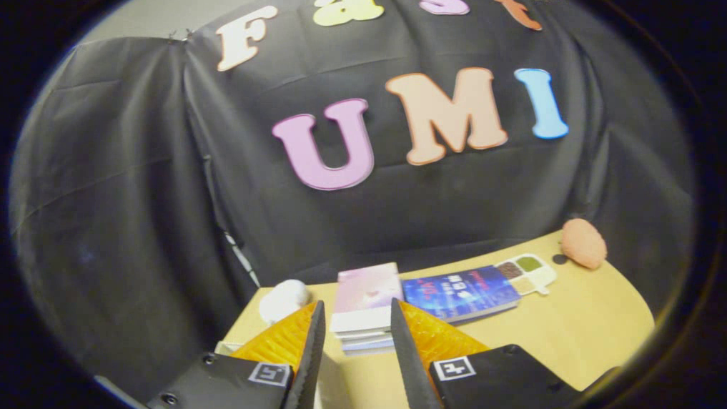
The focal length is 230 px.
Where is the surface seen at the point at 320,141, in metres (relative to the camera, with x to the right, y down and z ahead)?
(-0.138, -0.233, 0.726)

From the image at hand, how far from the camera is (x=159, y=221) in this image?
1.744ft

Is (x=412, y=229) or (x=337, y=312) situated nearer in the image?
(x=337, y=312)

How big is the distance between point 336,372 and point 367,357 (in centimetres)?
8.5

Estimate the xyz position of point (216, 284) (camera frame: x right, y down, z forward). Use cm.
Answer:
(-55.9, 34.4, 71.3)

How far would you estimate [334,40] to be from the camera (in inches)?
23.33

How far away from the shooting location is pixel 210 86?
0.654 m

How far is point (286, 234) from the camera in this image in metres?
0.832

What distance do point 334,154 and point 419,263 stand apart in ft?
1.763

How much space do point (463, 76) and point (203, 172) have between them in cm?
101.1

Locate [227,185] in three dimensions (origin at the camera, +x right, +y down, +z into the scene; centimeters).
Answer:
(-50.5, -8.7, 77.0)

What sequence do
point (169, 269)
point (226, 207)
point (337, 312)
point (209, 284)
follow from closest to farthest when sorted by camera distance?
point (337, 312) → point (169, 269) → point (209, 284) → point (226, 207)

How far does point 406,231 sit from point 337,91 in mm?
579

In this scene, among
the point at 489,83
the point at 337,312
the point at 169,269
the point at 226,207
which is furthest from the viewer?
the point at 226,207

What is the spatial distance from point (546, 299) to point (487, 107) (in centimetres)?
67.5

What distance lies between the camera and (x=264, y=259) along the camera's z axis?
87.0 cm

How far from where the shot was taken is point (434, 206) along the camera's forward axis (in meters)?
0.752

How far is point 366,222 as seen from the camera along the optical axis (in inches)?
31.24

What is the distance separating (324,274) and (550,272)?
796 millimetres

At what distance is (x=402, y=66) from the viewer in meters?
0.609

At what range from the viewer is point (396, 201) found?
0.761 meters

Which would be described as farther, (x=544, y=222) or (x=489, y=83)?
(x=544, y=222)

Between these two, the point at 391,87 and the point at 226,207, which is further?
the point at 226,207
